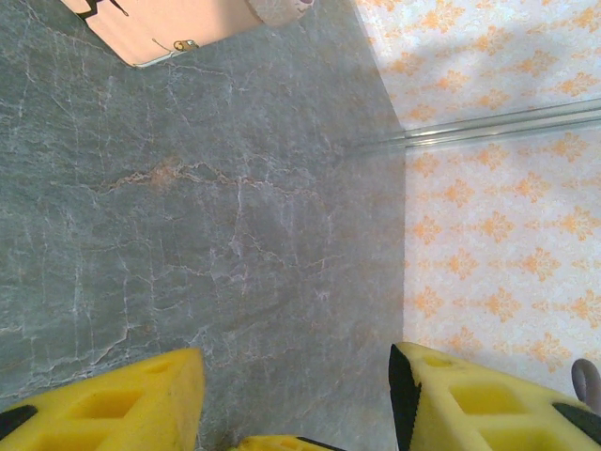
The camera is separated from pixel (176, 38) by 145mm.
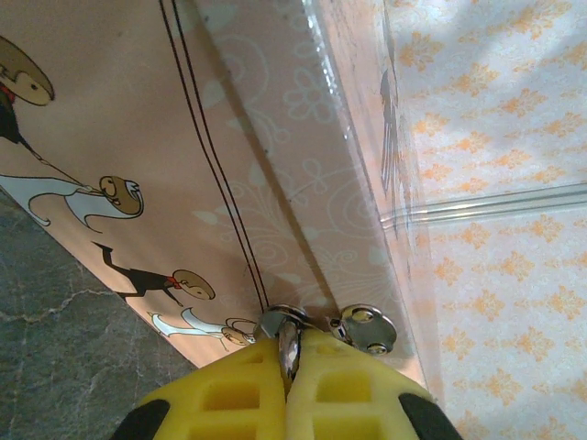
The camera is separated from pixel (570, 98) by 491mm.
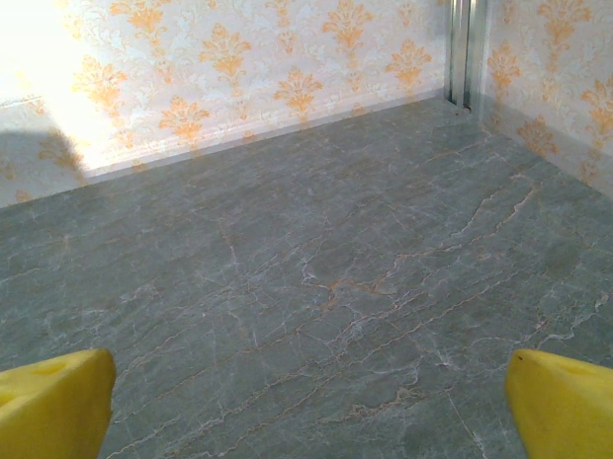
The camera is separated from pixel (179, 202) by 377mm.
